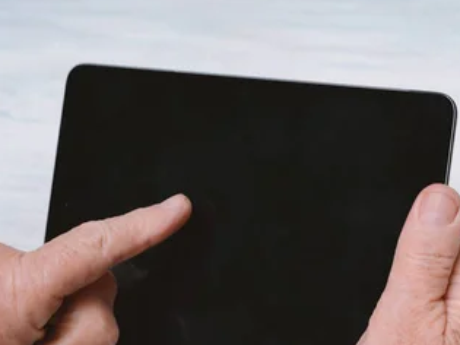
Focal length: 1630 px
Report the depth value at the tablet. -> 800mm.
